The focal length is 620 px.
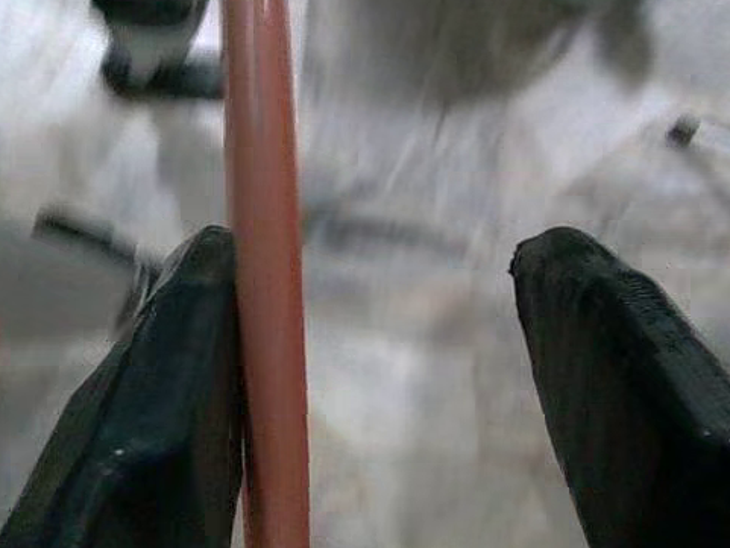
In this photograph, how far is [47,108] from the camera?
2.590ft

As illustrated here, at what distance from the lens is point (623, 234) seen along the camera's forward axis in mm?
908

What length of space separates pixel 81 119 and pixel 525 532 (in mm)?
828

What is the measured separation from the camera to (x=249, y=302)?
3.03 inches

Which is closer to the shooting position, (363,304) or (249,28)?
(249,28)

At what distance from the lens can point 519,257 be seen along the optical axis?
10.1 cm

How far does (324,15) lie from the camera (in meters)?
0.864

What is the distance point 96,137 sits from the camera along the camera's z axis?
0.796m

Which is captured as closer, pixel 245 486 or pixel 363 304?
pixel 245 486

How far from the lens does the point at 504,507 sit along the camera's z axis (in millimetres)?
879

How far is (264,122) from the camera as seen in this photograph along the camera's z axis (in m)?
0.080

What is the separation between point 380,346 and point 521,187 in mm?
306

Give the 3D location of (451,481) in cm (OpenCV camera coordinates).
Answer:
(11.8, 28.6, 86.9)

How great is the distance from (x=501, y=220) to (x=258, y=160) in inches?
32.59

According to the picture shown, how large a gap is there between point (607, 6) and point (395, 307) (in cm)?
56.9

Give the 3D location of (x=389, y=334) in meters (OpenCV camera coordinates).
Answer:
(0.033, 0.082, 0.853)

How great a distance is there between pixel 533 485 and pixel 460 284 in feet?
0.979

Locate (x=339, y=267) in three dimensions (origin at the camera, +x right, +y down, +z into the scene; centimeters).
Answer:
(-3.6, -0.9, 84.4)

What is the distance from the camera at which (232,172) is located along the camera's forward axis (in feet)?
0.271

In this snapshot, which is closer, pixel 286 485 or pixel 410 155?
pixel 286 485

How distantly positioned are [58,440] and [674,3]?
3.655 feet
